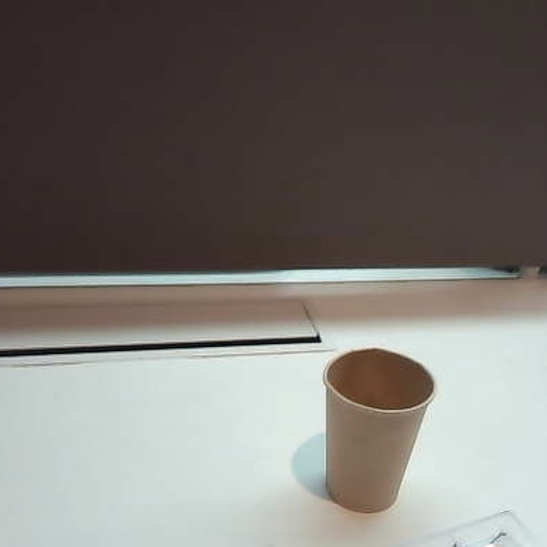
Input: Where would the cup land, top or bottom, once the image is given a quarter-turn clockwise?
Output: bottom
Input: Which half of the frame is the better place to drop a tool that must not touch the cup, left or right?
Output: left
